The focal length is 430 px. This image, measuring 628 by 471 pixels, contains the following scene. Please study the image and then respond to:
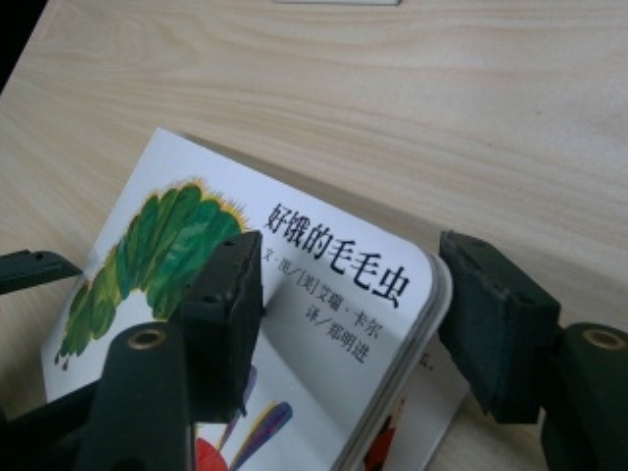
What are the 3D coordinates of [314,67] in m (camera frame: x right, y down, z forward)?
(0.001, -0.074, 0.187)

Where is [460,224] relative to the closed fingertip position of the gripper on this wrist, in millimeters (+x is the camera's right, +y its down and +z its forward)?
(37, -10, 20)

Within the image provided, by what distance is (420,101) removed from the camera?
0.501 ft

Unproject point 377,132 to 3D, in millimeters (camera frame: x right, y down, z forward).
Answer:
(24, -38, 159)

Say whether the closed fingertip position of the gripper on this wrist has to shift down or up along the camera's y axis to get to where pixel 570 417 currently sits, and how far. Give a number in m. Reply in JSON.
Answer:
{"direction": "down", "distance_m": 0.020}

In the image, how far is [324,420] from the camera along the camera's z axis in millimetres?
84

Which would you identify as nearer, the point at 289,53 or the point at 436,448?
the point at 436,448

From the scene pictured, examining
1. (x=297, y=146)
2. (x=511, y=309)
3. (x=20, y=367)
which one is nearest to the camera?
(x=511, y=309)

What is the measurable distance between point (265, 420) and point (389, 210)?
82 millimetres

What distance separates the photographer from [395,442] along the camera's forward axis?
118 mm

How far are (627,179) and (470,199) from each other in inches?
1.58

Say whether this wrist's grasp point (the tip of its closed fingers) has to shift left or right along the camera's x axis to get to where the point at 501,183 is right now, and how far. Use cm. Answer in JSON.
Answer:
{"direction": "right", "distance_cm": 4.8}

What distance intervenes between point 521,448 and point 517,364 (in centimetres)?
5.4

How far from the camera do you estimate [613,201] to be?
112mm

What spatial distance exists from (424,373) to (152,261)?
107 millimetres

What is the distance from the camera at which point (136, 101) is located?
0.873 ft

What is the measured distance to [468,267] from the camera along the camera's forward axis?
0.08m

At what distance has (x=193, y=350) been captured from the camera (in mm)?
72

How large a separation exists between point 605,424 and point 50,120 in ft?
1.28

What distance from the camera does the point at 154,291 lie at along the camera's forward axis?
152 mm

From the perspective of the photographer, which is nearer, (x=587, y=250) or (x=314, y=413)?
(x=314, y=413)

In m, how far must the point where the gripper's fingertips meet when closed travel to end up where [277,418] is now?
0.04

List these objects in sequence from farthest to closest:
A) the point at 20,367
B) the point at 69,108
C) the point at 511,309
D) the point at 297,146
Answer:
the point at 69,108 → the point at 20,367 → the point at 297,146 → the point at 511,309

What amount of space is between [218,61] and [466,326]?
0.20 m

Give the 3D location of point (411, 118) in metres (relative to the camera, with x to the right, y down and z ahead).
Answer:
(0.035, -0.042, 0.153)

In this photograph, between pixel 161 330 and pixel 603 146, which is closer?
pixel 161 330

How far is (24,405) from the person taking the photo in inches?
9.42
